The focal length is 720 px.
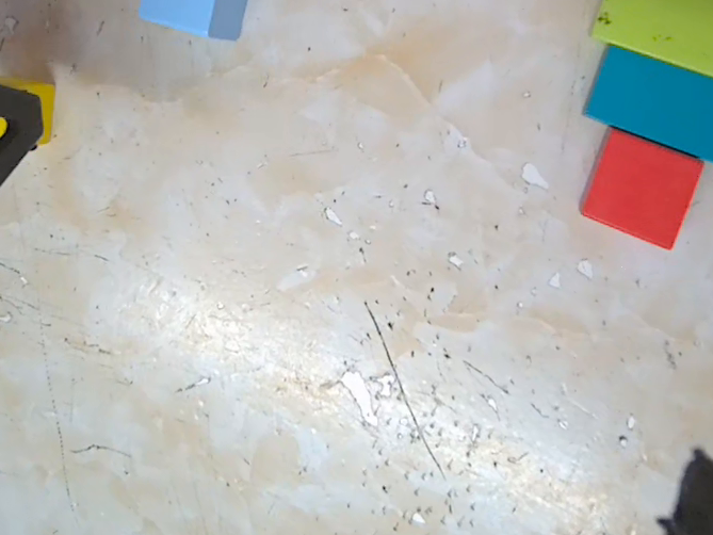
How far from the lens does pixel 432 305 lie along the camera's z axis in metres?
0.284

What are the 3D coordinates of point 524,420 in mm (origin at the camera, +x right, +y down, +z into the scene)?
(62, 49, 285)

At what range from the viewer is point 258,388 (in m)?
0.309

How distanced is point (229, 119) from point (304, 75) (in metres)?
0.037

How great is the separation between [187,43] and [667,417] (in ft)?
0.737

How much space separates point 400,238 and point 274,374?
2.97 inches

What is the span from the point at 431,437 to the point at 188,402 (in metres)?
0.103

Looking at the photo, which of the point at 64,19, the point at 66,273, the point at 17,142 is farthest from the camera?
the point at 66,273

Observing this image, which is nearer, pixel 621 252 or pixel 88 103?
pixel 621 252

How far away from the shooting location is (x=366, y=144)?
0.909ft

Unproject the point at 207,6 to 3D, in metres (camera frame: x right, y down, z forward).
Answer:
(-0.056, -0.090, 0.252)

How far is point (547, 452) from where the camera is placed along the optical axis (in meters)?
0.285

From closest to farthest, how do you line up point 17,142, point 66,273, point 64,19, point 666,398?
point 17,142
point 666,398
point 64,19
point 66,273

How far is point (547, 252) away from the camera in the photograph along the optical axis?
0.270 m

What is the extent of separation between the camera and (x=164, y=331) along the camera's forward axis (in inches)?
12.38

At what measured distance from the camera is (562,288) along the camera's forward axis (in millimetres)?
272

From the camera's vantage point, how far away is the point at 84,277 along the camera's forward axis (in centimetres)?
31.9

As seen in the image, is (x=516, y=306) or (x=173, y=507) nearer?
(x=516, y=306)

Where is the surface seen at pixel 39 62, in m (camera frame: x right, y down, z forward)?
(-0.141, -0.086, 0.304)

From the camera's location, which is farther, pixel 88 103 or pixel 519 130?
pixel 88 103

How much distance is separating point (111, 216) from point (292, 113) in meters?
0.093

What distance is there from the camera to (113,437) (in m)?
0.331

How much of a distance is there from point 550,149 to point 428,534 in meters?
0.146
